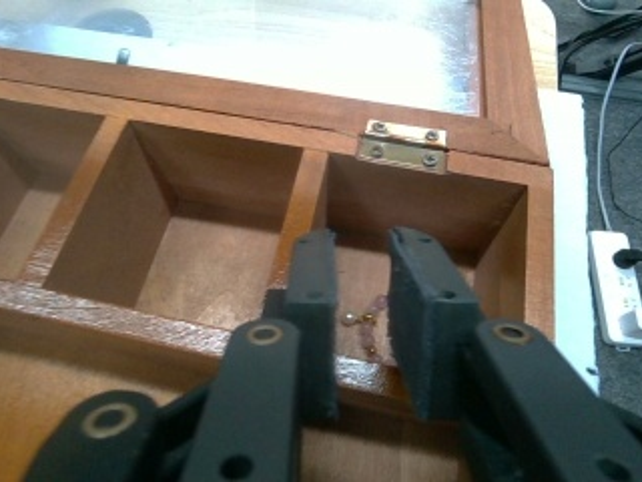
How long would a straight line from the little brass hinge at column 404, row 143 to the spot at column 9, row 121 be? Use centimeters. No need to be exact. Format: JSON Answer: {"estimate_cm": 13}
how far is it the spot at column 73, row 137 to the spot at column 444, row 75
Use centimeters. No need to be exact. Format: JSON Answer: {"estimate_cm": 13}
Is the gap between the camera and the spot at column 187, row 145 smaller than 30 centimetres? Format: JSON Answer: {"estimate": true}
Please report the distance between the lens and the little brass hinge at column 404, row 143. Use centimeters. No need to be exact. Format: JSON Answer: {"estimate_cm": 13}
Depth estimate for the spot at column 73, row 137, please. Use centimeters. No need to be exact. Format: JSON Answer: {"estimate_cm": 15}
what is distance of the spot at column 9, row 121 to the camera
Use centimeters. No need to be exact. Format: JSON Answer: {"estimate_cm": 15}
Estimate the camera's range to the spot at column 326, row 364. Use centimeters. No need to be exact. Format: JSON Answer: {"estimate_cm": 8}
